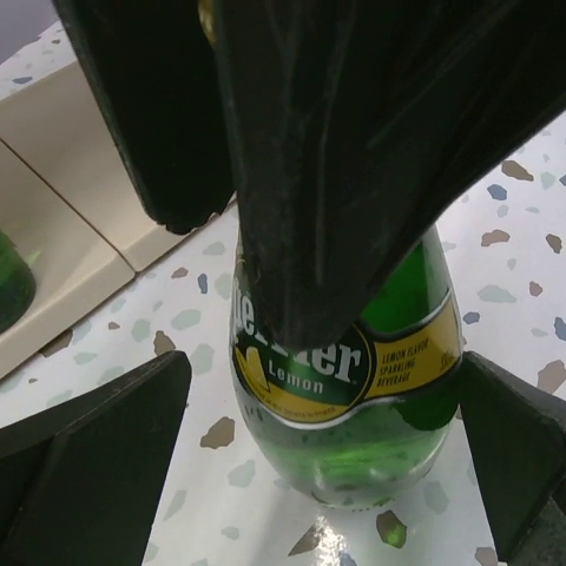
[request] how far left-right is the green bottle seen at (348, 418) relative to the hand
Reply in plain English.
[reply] Roughly 0.8cm to the right.
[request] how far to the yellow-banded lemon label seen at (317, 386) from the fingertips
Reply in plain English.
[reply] It's 5.3cm.
